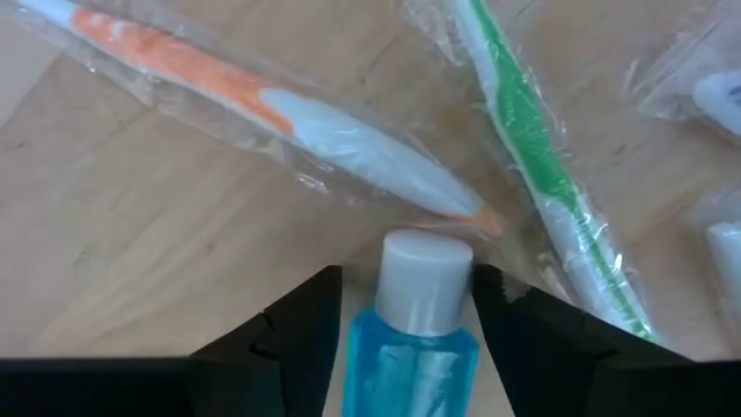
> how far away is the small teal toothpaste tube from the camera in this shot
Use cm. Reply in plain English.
The camera is 9.0cm from the small teal toothpaste tube.
